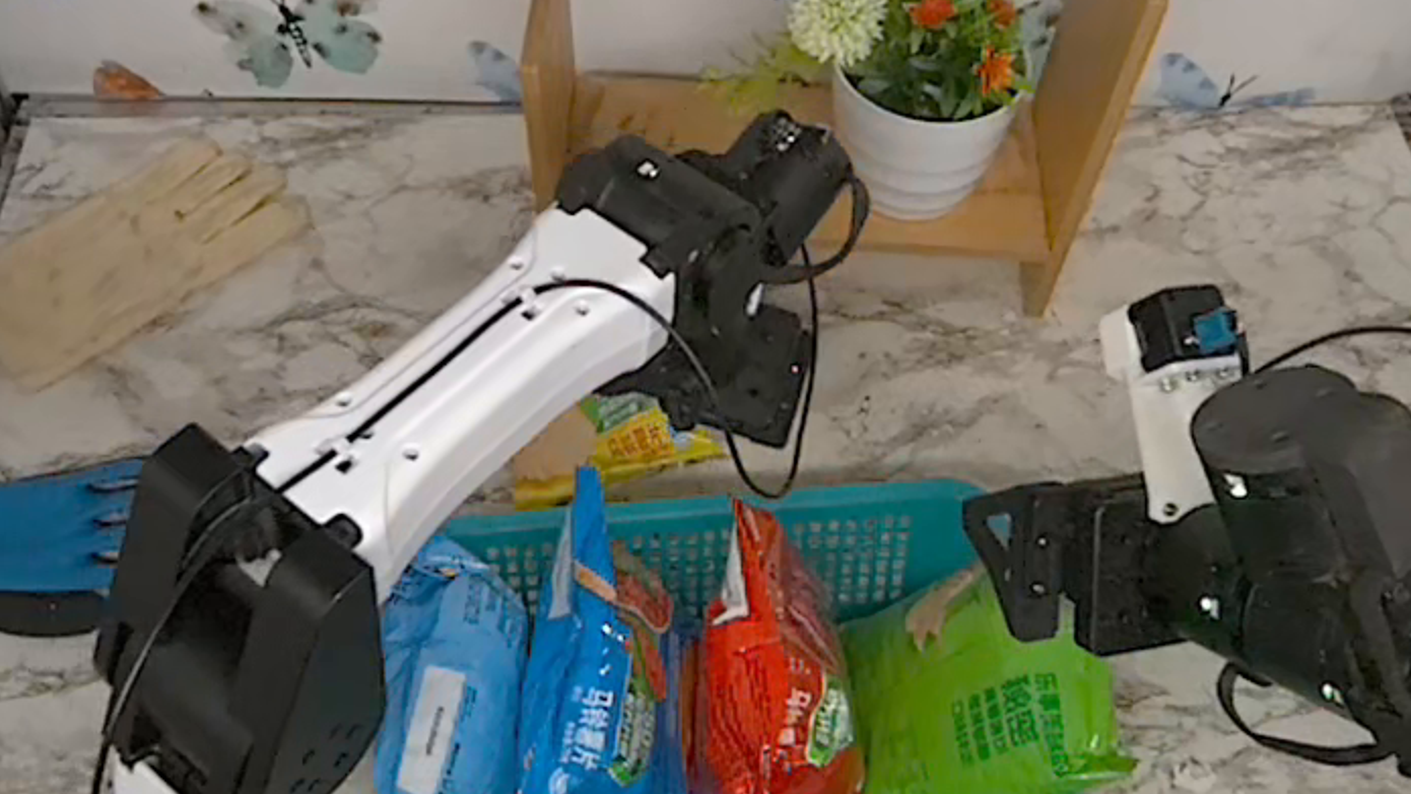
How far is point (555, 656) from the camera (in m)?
0.73
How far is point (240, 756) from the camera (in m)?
0.53
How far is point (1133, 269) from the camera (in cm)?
113.9
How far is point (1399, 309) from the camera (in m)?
1.11
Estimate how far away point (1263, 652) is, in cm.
56.2
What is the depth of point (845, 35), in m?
0.97
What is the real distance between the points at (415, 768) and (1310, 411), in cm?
41.7
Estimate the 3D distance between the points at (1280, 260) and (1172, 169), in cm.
11.1
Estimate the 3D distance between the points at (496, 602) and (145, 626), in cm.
25.9
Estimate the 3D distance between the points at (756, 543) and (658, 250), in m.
0.23
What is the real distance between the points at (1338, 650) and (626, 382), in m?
0.38
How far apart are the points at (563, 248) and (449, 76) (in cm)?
63.4
